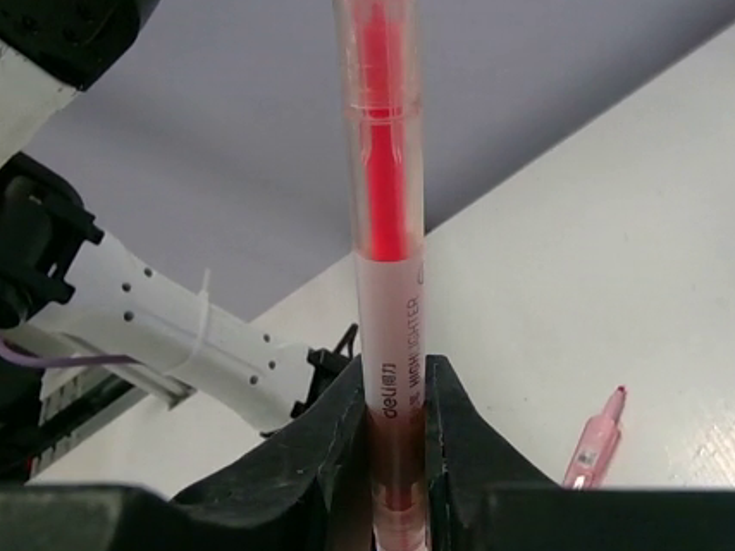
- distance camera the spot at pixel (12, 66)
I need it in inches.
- 10.8in
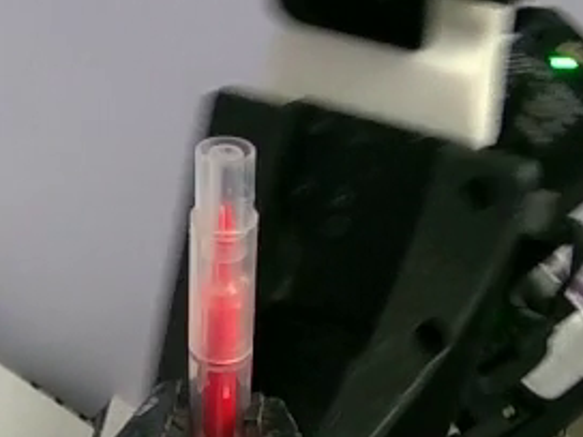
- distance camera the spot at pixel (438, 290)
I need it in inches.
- 7.4in
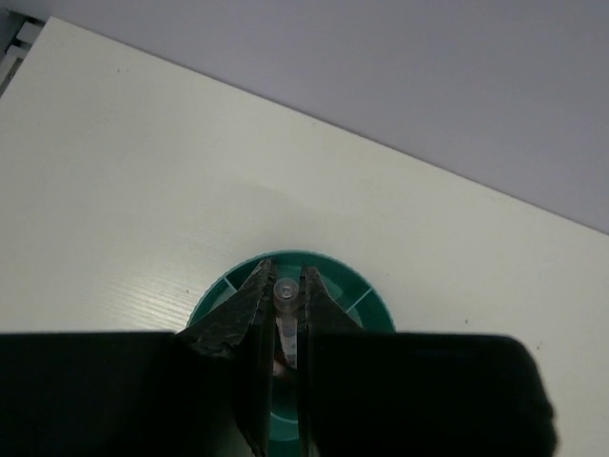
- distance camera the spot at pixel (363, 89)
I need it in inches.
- 12.8in
